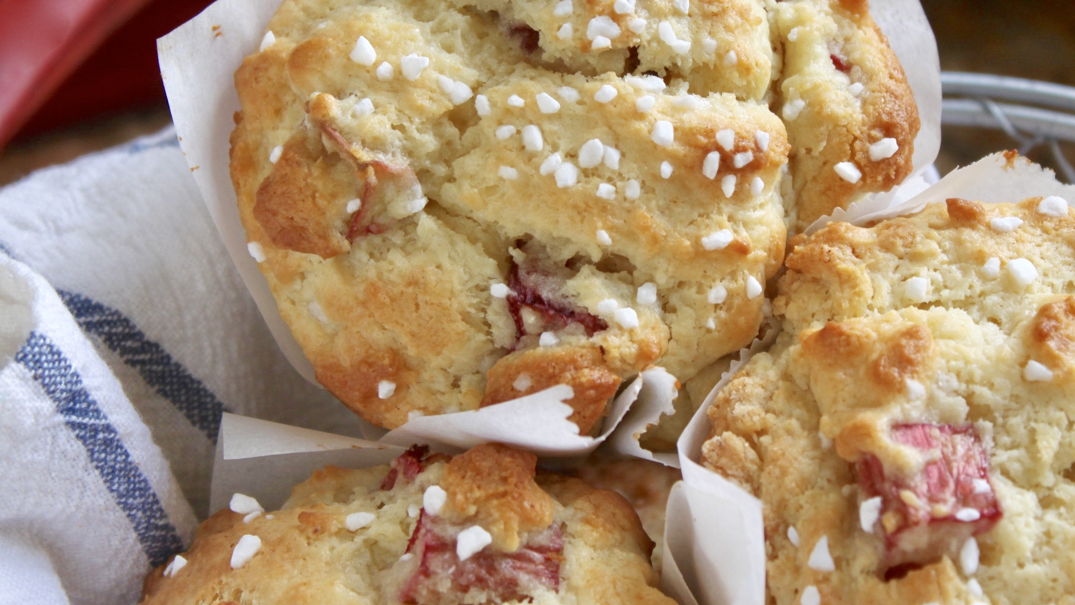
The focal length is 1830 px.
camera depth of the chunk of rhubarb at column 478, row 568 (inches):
8.2
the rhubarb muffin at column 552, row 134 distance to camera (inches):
8.6
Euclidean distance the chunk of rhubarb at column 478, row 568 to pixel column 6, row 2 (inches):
4.3
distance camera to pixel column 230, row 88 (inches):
9.4
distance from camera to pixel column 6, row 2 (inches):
10.2
